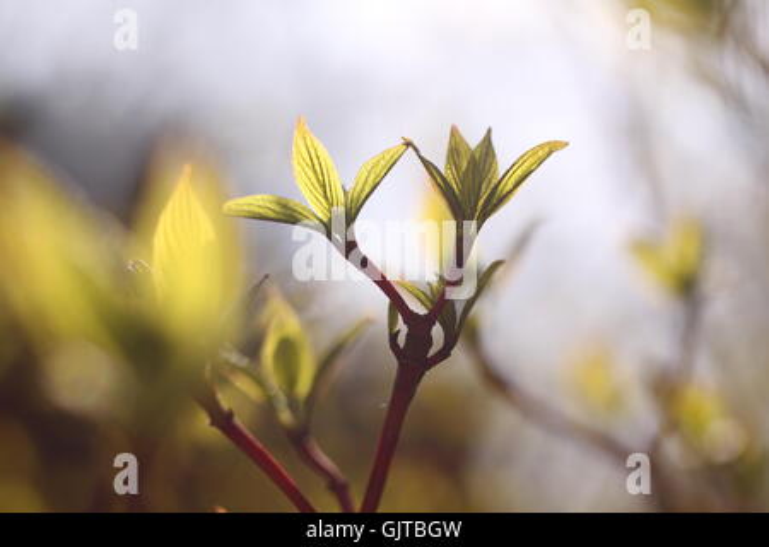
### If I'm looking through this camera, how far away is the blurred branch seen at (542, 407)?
39.3cm, roughly.

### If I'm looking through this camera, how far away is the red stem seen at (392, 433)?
24.4cm, roughly.

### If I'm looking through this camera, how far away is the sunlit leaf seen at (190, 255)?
23.0cm, roughly.

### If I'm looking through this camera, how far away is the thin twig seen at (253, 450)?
24.8cm, roughly.

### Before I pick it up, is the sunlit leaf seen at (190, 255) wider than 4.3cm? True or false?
false

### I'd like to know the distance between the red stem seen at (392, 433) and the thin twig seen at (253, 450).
It comes to 2.9cm.

